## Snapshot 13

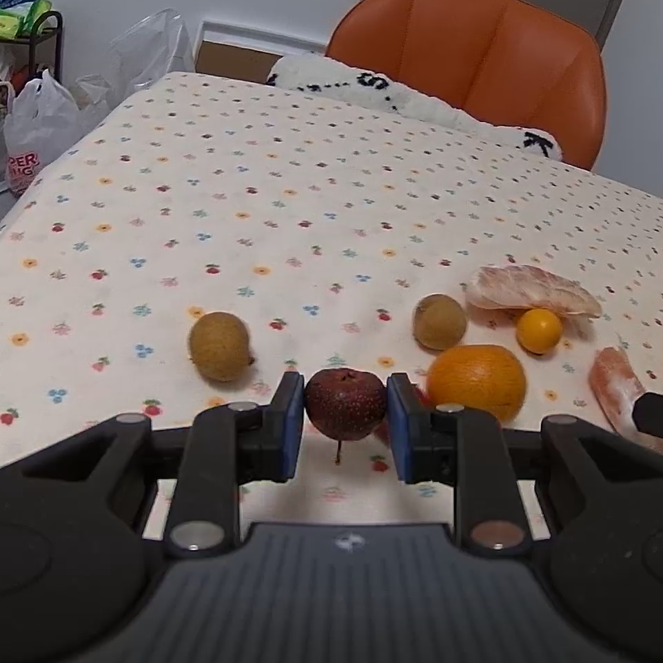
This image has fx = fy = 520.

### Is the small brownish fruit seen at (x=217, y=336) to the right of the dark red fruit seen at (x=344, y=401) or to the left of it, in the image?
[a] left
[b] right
[a]

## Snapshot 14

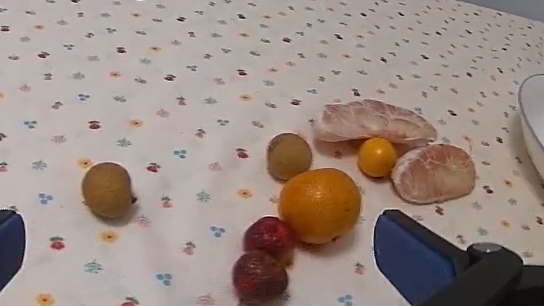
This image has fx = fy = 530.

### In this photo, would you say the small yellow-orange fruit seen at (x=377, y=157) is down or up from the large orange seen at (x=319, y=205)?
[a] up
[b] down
[a]

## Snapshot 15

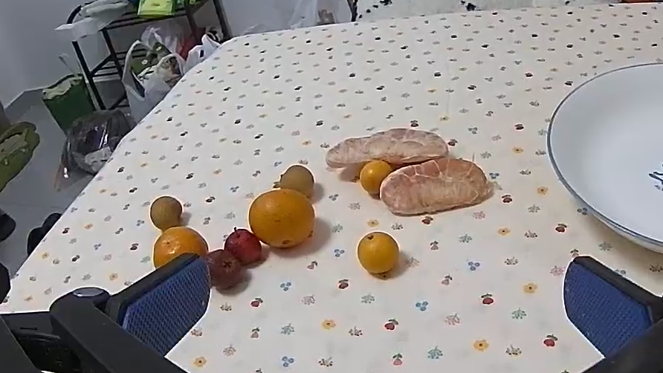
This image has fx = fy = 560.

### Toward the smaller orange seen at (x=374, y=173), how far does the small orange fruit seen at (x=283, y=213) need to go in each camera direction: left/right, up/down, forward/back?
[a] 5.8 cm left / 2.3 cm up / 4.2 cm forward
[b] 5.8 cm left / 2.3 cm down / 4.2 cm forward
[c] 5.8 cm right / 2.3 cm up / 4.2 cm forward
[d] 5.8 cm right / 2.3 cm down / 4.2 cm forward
[c]

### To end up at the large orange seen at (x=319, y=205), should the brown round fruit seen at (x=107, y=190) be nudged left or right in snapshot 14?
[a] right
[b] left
[a]

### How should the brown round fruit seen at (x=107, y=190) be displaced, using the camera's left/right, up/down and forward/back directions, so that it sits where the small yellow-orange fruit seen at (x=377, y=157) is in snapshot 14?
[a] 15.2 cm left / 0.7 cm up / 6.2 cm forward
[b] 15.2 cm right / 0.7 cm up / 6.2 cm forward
[b]

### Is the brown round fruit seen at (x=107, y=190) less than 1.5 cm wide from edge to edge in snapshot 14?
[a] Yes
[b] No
[b]

